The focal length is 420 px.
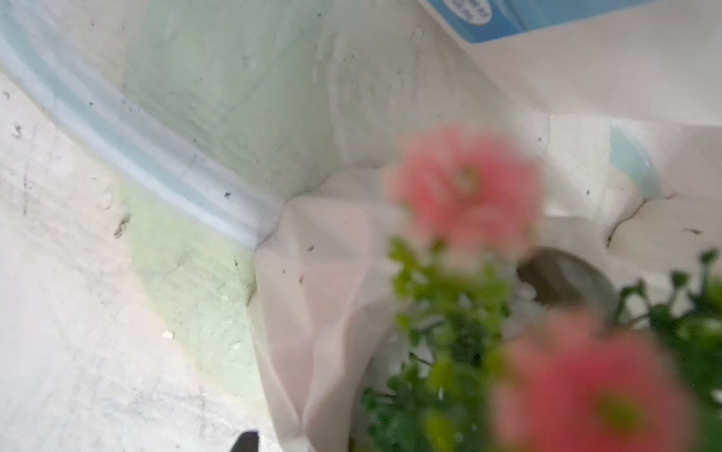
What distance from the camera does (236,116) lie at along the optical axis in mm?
136

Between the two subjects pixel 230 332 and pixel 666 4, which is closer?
pixel 666 4

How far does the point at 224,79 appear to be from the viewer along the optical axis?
13.3 centimetres

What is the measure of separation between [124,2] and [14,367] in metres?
0.109

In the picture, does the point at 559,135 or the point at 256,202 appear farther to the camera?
the point at 559,135

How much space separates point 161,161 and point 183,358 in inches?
2.46

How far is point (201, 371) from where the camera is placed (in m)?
0.145

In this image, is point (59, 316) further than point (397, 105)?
No

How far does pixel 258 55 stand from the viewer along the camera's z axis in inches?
5.33

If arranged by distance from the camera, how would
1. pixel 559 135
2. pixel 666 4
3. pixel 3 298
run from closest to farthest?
pixel 666 4
pixel 3 298
pixel 559 135

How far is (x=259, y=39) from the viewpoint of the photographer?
13.5 cm

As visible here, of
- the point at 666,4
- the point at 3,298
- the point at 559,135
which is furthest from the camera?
the point at 559,135

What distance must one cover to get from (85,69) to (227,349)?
0.094 meters

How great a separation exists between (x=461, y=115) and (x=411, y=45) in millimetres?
31

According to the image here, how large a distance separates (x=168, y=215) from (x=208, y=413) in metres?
0.067

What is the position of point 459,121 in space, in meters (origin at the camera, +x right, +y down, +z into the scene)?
(0.037, -0.038, 0.164)

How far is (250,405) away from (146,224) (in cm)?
7.1

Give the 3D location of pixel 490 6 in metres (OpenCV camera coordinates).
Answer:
(0.036, -0.059, 0.123)

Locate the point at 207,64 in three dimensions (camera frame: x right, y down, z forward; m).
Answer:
(-0.049, -0.048, 0.130)

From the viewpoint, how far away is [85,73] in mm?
119

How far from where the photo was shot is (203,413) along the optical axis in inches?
5.80

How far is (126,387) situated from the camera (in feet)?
0.449

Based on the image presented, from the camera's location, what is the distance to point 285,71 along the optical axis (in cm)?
13.9
